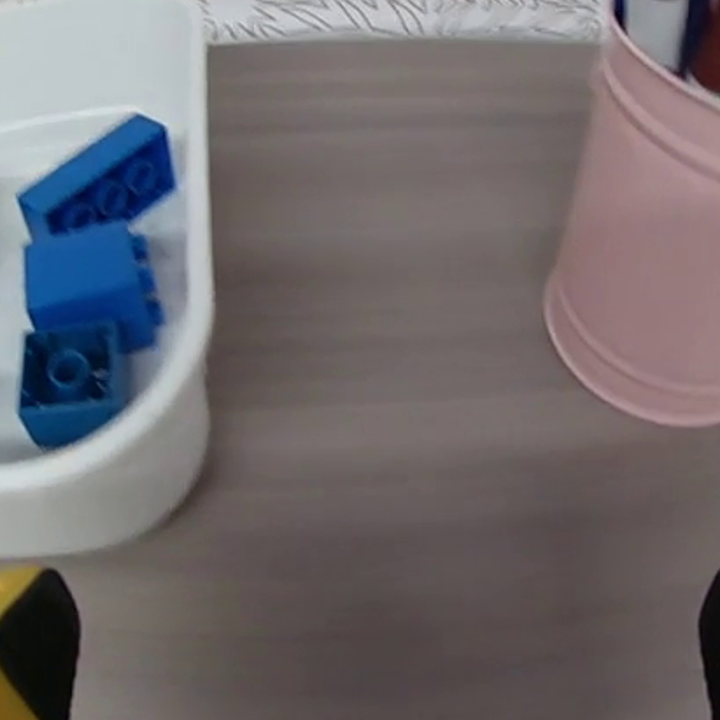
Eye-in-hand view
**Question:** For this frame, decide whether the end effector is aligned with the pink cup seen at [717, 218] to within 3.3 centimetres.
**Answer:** No

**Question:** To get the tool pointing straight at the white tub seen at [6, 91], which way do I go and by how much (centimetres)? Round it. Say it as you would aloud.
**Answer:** Nineteen centimetres left, one centimetre up

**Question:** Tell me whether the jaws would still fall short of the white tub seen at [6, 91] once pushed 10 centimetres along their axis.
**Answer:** Yes

